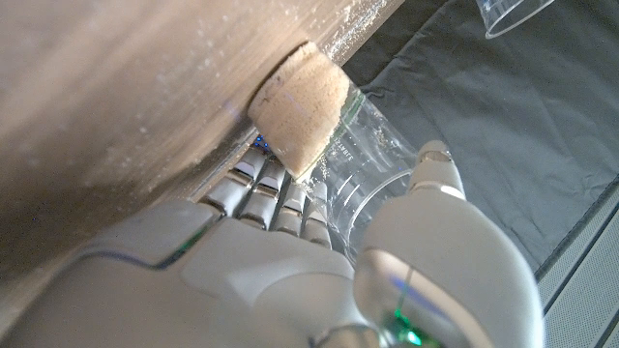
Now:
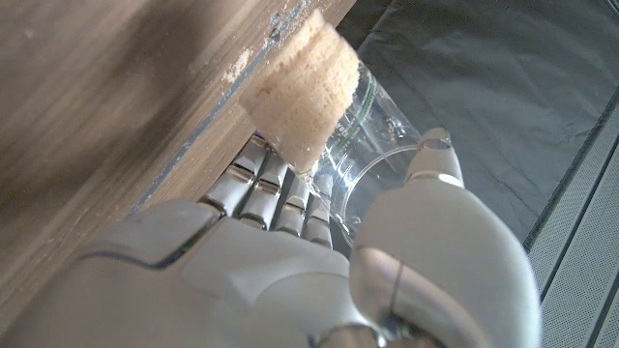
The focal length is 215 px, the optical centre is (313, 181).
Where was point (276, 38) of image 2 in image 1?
hidden
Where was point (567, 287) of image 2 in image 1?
[556, 328]
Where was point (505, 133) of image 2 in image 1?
[519, 178]
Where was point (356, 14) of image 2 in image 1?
[382, 37]
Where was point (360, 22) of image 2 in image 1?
[385, 46]
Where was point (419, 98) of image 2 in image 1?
[436, 131]
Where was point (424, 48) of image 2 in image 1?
[448, 80]
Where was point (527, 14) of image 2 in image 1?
[562, 56]
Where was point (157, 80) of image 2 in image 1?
[158, 189]
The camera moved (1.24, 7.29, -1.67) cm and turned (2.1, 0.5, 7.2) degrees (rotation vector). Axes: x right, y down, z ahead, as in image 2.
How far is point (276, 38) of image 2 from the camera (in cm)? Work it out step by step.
In image 1: hidden, so can't triangulate
Estimated depth ≈ 24.6 cm
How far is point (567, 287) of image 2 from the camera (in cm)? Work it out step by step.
In image 1: (556, 328)
Lens distortion: small, but non-square pixels can throw off triangulation
Estimated depth ≈ 110.0 cm
